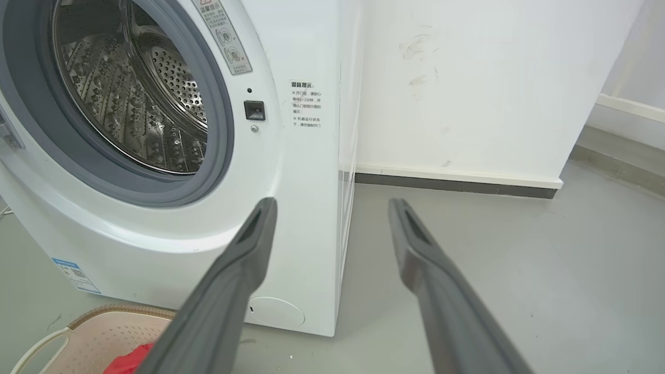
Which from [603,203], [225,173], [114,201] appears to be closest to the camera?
[225,173]

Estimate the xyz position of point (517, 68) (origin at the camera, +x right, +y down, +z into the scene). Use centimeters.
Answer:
(49.8, -32.1, 75.7)

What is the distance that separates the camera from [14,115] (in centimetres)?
38.8

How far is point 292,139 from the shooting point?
1.046 feet

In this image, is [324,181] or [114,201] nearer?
[324,181]

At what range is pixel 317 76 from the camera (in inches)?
10.87

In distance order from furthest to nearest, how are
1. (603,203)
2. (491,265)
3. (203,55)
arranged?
(603,203) → (491,265) → (203,55)

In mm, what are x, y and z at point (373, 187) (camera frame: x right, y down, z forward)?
(150, 3, 1046)

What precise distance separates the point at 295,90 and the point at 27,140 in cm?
45.8

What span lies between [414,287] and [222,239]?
418 millimetres

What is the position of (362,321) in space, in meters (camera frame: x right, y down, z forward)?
(0.065, 0.299, 0.624)

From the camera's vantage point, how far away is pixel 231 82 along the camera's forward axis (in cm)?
31.3

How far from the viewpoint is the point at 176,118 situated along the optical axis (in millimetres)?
754

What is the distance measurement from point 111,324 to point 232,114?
0.459 metres

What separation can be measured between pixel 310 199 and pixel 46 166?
0.448 m

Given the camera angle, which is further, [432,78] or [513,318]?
[432,78]

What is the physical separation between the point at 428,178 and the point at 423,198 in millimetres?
73

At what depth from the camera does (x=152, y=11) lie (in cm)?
27.0

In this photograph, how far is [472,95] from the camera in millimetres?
821

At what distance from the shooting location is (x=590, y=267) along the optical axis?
2.387 ft

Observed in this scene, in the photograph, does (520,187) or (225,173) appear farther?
(520,187)

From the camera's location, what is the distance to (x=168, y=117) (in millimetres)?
737

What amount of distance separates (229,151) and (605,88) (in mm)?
1553
